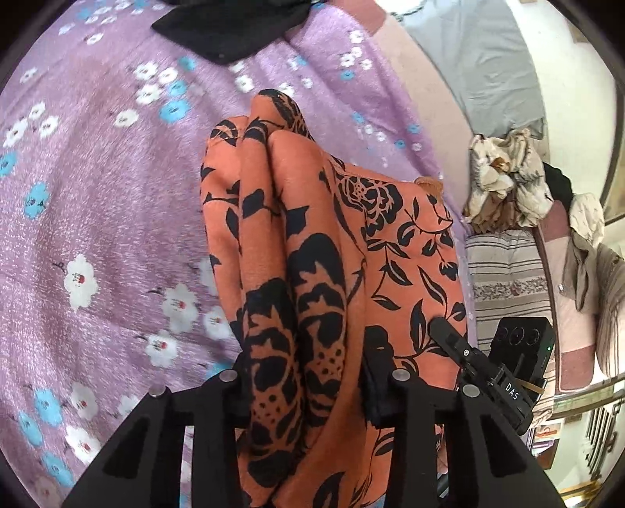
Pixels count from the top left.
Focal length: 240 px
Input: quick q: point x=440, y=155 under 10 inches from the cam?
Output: No
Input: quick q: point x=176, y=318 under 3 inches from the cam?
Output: No
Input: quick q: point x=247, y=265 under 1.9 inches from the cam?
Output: No
